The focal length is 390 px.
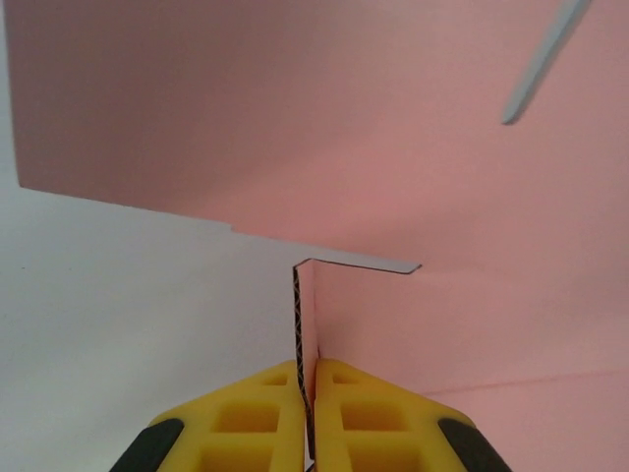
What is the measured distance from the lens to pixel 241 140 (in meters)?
0.21

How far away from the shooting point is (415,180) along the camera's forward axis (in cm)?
20.2

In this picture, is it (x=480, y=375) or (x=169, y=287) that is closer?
(x=480, y=375)

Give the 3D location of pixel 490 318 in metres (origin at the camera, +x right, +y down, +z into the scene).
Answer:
(0.083, 0.038, 0.177)

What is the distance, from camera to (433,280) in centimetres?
18.0

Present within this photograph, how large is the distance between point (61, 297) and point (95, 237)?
0.04 meters

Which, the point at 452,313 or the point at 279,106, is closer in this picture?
the point at 452,313

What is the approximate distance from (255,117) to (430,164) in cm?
9.8

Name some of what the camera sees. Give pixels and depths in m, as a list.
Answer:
- pink sheet [442,147]: 0.200 m

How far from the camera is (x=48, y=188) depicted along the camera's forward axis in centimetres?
21.9

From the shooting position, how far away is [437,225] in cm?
19.5

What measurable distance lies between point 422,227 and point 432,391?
0.258 ft

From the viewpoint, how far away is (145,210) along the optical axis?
0.22 m

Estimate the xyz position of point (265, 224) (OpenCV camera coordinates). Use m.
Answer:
(-0.026, -0.007, 0.222)

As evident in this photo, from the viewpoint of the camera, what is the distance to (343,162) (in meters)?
0.21

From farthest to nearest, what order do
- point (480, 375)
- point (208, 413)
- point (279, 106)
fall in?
point (279, 106) > point (480, 375) > point (208, 413)

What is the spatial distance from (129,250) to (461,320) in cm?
18.0

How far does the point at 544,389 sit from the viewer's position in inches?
6.92
